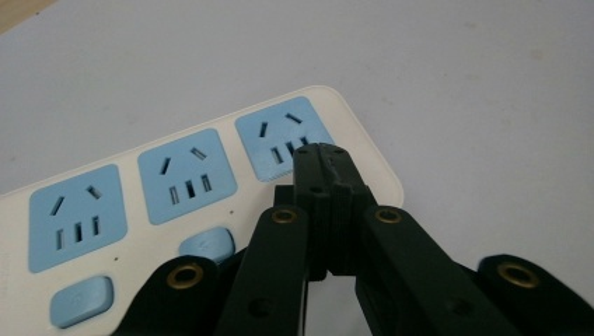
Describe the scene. A white power strip with blue sockets and blue buttons lies on a pale grey surface. A black gripper reaches in from the bottom of the view, with its closed tips in front of the rightmost socket.
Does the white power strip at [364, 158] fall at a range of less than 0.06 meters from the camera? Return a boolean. false
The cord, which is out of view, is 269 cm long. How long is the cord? The cord is 269 cm long.
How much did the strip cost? Can't tell from the photo.
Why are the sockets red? They're blue, not red.
